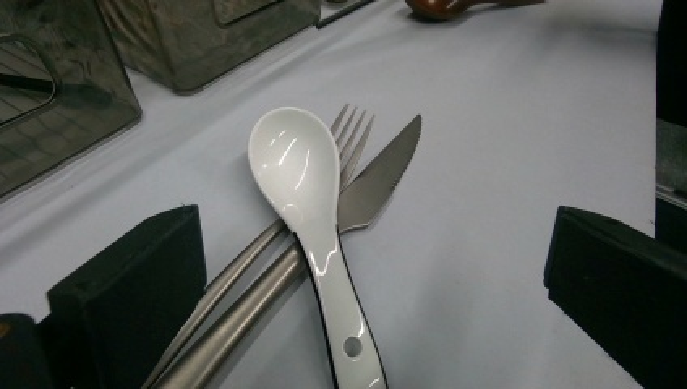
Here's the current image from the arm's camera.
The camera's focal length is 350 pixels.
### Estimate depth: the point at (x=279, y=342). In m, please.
0.127m.

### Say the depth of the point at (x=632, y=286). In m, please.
0.062m.

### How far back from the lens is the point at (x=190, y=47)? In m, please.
0.202m.

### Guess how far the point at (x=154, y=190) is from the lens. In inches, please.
6.6in.

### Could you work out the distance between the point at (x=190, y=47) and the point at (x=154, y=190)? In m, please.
0.090m.

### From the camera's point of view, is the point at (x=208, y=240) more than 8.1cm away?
Yes.

